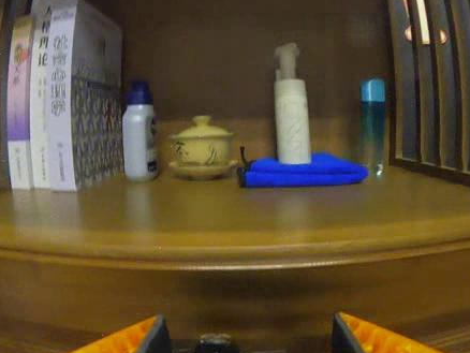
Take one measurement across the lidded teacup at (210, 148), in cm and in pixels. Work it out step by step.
True span ≈ 7.0 cm
Edges: (174, 148), (232, 148)
Span in the image = 232 − 174 = 58 px
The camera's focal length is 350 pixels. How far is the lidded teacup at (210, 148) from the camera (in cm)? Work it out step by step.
Distance from the camera = focal length × true span ÷ span in the image = 350 × 7.0 ÷ 58 = 42.2 cm
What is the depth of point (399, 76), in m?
0.494
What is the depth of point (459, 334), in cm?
20.0
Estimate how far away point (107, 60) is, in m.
0.431
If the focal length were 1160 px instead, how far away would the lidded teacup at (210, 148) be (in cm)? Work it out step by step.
Distance from the camera = focal length × true span ÷ span in the image = 1160 × 7.0 ÷ 58 = 140.0 cm
